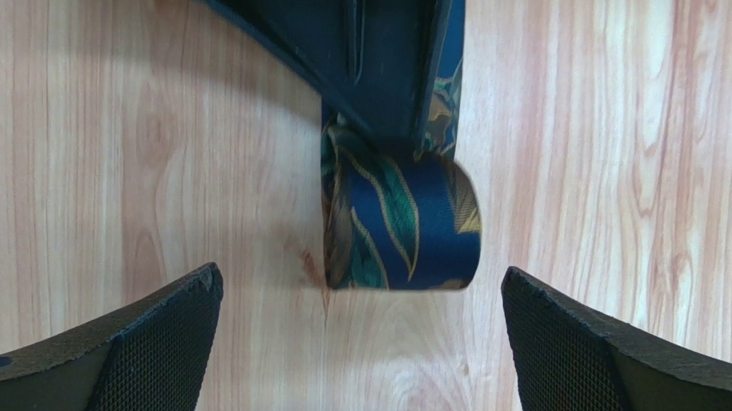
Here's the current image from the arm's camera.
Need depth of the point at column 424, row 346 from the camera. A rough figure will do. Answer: 18 cm
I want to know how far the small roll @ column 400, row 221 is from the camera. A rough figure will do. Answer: 14 cm
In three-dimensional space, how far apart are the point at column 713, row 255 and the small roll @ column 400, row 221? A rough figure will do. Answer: 15 cm
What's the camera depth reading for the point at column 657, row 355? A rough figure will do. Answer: 8 cm
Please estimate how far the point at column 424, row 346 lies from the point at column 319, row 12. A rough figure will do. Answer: 13 cm
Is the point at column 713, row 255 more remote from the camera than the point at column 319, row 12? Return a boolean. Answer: true
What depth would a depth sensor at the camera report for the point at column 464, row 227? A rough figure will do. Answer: 14 cm
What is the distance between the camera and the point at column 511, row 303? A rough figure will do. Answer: 14 cm
